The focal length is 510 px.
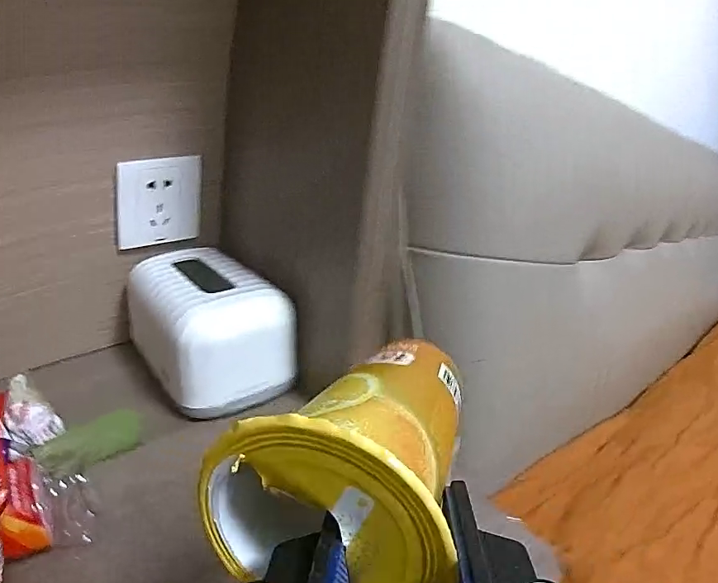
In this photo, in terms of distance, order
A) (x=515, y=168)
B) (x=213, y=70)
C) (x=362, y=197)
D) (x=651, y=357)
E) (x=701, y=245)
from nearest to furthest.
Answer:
(x=362, y=197) < (x=213, y=70) < (x=515, y=168) < (x=651, y=357) < (x=701, y=245)

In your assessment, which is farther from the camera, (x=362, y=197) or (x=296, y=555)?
(x=362, y=197)

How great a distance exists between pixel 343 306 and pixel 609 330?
0.590 metres

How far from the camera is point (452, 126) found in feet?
1.726

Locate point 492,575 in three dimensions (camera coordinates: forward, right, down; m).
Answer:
(0.075, 0.023, 0.048)

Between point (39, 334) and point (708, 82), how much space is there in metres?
1.946

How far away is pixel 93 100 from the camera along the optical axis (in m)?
0.392

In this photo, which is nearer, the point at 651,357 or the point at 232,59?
the point at 232,59

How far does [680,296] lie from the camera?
1.039 m

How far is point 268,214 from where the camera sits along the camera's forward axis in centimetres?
44.3

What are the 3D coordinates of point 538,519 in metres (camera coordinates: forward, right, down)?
(0.639, 0.256, 0.322)

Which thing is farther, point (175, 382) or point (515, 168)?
point (515, 168)

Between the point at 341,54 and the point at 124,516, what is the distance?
1.142 ft

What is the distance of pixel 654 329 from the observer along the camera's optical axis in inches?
37.23

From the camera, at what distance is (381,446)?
0.086m

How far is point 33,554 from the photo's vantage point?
24.4cm

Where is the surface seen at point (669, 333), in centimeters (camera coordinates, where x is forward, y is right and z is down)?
(102.7, 72.5, 7.3)

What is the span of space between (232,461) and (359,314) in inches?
10.99

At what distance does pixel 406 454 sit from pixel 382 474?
0.45 inches

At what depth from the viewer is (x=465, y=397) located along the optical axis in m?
0.596

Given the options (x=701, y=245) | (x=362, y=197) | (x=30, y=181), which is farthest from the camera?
(x=701, y=245)

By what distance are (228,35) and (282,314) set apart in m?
0.287

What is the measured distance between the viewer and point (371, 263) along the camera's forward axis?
359 mm
